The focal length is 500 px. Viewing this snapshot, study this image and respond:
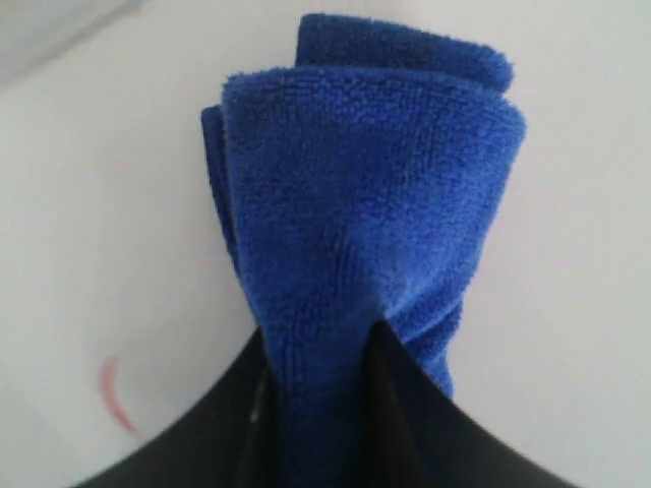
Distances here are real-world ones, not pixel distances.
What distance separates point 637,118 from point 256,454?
0.16m

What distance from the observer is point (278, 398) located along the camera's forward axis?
85 millimetres

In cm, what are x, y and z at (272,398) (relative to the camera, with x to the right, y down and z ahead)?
(-0.9, 2.9, 8.4)

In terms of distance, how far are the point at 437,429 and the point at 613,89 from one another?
13.9cm

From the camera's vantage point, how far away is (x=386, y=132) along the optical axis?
103mm

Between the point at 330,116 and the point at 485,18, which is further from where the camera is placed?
the point at 485,18

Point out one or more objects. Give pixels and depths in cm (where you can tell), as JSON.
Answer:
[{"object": "short red stroke", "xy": [109, 392]}, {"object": "cloth", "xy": [366, 183], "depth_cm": 10.2}]

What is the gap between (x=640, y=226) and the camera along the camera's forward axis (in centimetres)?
16.1

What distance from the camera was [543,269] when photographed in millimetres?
158

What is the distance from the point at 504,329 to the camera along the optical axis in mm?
158

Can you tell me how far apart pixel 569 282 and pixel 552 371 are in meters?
0.03

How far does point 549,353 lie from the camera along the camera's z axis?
159 millimetres

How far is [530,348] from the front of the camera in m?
0.16

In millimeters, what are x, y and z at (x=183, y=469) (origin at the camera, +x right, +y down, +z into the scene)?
(-17, 30, 62)

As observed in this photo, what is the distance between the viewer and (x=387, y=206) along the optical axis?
0.10 meters

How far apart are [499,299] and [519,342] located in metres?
0.01

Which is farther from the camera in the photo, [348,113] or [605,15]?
[605,15]

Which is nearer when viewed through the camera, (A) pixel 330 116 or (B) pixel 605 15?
(A) pixel 330 116
